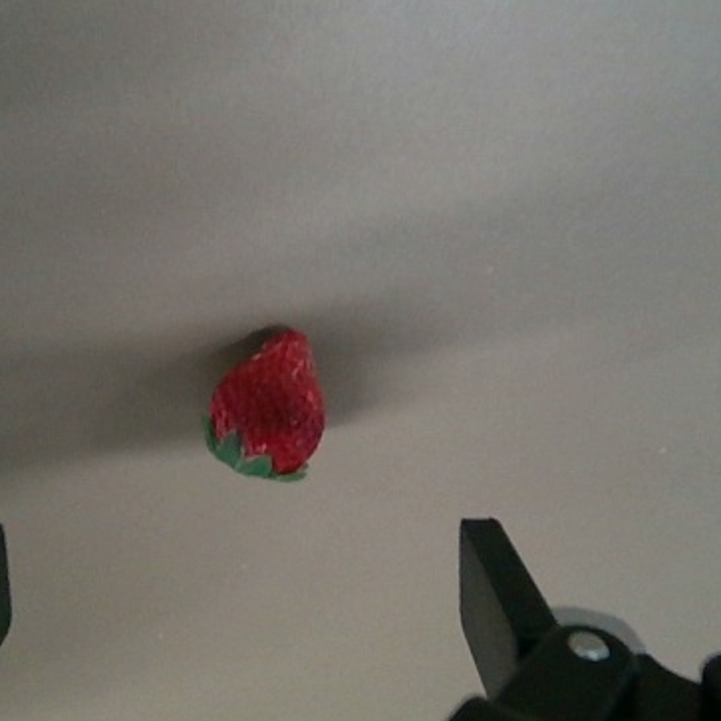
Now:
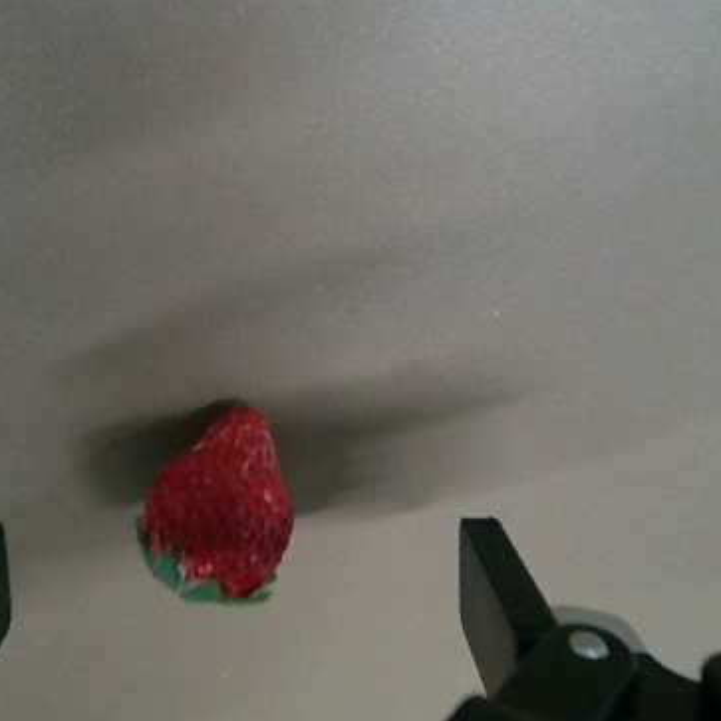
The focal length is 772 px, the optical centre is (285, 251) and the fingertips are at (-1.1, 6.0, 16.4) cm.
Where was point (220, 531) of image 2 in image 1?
[274, 419]
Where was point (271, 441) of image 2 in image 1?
[312, 356]
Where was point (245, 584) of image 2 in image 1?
[291, 463]
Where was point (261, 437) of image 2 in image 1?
[305, 353]
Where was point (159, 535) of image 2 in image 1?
[225, 422]
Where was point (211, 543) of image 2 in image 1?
[267, 428]
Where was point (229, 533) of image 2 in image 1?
[282, 421]
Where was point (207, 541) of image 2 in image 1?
[264, 426]
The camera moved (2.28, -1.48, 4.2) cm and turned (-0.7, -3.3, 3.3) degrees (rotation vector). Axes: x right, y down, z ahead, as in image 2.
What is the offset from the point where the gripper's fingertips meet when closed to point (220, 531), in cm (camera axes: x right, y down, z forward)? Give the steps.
In image 1: (274, 419)
Lens distortion: small
With the camera's turn undone = (274, 419) rotated by (0.7, 3.3, -3.3) degrees = (328, 408)
Parallax in y = 408 - 531 = -123 px
Pixels from centre = 408 - 251 = 157 px
Depth = (focal length × move down - pixels from centre × move ahead) / parallax = (772 × (-1.48) - 157 × 4.2) / (-123) = (-1142.56 - 659.4) / (-123) = -1801.96 / (-123) = 14.7 cm
Right of the camera = (x - centre x) × depth / focal length = (220 - 285) × 14.7 / 772 = -1.2 cm
Down from the camera = (y - centre y) × depth / focal length = (531 - 251) × 14.7 / 772 = 5.3 cm
From the fingertips = (right, down, depth) - fingertips = (-1.2, 5.3, 14.7) - (-1.1, 6.0, 16.4) = (-0.1, -0.7, -1.7) cm
Is that point where the fingertips would close? yes
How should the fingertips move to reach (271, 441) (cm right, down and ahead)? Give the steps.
In image 1: (312, 356)
Lens distortion: small
With the camera's turn undone = (312, 356) rotated by (0.7, 3.3, -3.3) degrees = (362, 344)
Parallax in y = 344 - 441 = -97 px
Pixels from centre = 344 - 251 = 93 px
Depth = (focal length × move down - pixels from centre × move ahead) / parallax = (772 × (-1.48) - 93 × 4.2) / (-97) = (-1142.56 - 390.6) / (-97) = -1533.16 / (-97) = 15.8 cm
Right of the camera = (x - centre x) × depth / focal length = (271 - 285) × 15.8 / 772 = -0.3 cm
Down from the camera = (y - centre y) × depth / focal length = (441 - 251) × 15.8 / 772 = 3.9 cm
From the fingertips = (right, down, depth) - fingertips = (-0.3, 3.9, 15.8) - (-1.1, 6.0, 16.4) = (0.8, -2.1, -0.6) cm
Is that point where the fingertips would close? no
